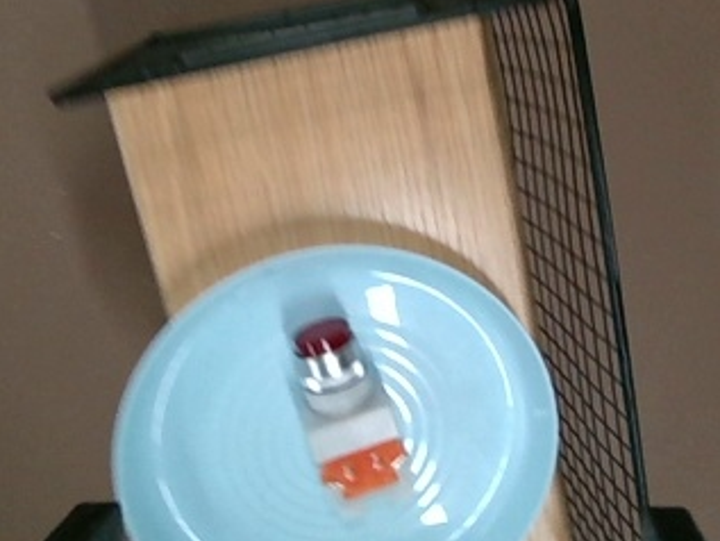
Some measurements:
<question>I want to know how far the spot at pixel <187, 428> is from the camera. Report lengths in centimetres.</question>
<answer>37.6 centimetres.</answer>
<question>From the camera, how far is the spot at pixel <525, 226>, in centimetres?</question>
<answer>37.6 centimetres.</answer>
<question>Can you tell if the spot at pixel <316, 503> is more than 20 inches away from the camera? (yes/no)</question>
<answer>No.</answer>
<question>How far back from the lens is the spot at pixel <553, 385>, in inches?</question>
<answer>15.2 inches.</answer>
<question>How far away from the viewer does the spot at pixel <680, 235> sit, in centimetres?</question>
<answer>55.1 centimetres.</answer>
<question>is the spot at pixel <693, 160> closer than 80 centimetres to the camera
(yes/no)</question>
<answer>Yes.</answer>
